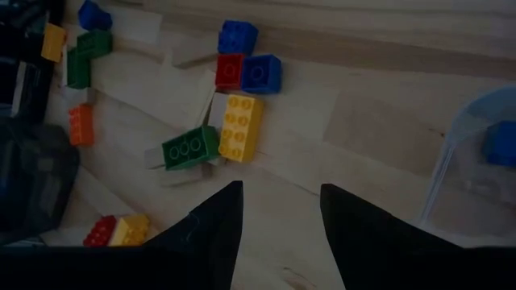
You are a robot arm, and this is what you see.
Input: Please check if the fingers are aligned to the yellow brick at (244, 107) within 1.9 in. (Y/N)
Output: Y.
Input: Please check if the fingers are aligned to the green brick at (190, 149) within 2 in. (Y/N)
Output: N.
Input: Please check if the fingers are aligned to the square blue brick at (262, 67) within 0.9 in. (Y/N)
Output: N.
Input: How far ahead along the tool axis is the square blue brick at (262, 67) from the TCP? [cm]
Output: About 15.9 cm.
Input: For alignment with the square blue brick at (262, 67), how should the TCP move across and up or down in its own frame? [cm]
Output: 0.9 cm left, then 3.9 cm up.
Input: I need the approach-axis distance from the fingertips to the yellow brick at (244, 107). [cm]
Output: About 15.4 cm.
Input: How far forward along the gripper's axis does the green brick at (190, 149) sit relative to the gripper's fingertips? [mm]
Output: About 159 mm.
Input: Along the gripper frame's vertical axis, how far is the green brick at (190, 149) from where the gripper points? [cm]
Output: 4.4 cm down.
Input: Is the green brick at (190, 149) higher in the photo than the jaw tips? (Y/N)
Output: Y.
